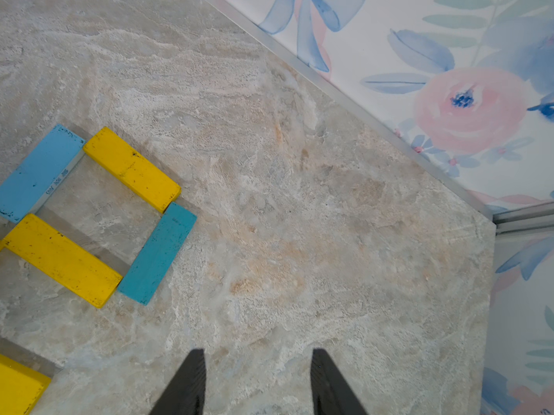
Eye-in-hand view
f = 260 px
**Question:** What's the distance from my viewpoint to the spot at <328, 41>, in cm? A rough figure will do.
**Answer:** 38

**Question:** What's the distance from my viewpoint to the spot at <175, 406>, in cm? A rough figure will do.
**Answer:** 7

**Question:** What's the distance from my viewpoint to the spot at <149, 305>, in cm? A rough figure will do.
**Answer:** 24

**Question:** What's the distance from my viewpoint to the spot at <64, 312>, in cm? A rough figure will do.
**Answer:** 21

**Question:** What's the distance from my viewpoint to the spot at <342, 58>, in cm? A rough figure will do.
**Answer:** 39

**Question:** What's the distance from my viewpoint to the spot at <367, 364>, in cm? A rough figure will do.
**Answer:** 32

